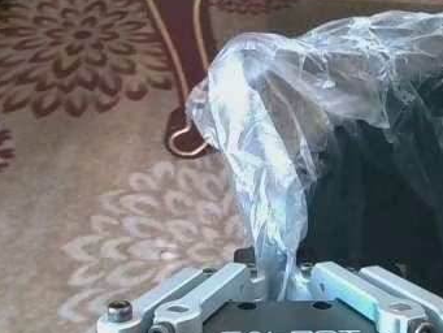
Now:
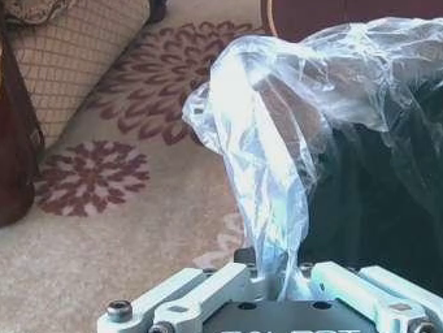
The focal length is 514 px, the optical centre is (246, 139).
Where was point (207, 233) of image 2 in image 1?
[79, 215]
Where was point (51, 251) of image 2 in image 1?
out of view
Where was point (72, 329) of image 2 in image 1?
out of view
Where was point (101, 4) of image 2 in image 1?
out of view
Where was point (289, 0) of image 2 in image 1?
out of view
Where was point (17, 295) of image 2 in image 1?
out of view
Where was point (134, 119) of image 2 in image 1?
out of view
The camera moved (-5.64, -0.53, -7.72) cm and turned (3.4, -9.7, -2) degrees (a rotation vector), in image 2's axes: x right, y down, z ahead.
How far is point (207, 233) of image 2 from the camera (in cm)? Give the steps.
Match in image 1: (79, 215)
Lens distortion: small
Corrected for the turn = (79, 215) rotated by (-3.4, 9.7, 2) degrees = (167, 239)
Disparity in x = 167 - 207 = -40 px
Pixels from centre = 167 - 246 = -79 px
Depth = (focal length * move right - pixels from centre * move ahead) / disparity = (514 * (-5.64) - (-79) * (-7.72)) / (-40) = (-2898.96 - 609.88) / (-40) = -3508.84 / (-40) = 87.7 cm
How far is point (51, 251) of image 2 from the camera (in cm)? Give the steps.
Match in image 1: out of view, so can't triangulate
Depth by eye: about 84.9 cm
